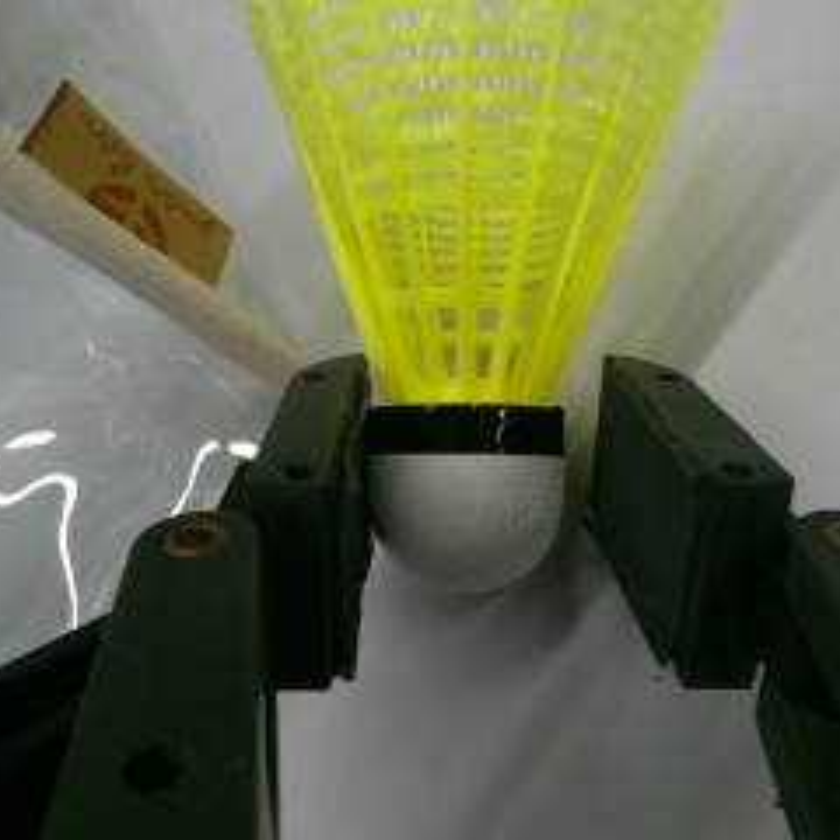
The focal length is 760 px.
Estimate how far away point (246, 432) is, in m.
0.13
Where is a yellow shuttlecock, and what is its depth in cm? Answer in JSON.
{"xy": [481, 225], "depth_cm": 8.1}
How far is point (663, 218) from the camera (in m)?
0.12
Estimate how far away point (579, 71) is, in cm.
7.8
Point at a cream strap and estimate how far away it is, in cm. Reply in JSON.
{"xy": [8, 173], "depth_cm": 8.4}
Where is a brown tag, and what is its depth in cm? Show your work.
Location: (131, 187)
Edges: (42, 113), (225, 260)
Size in pixels = sqrt((225 - 42)^2 + (260 - 113)^2) = 235 px
Actual size: about 3.0 cm
Distance = focal length * actual size / size in pixels = 760 * 3.0 / 235 = 9.7 cm
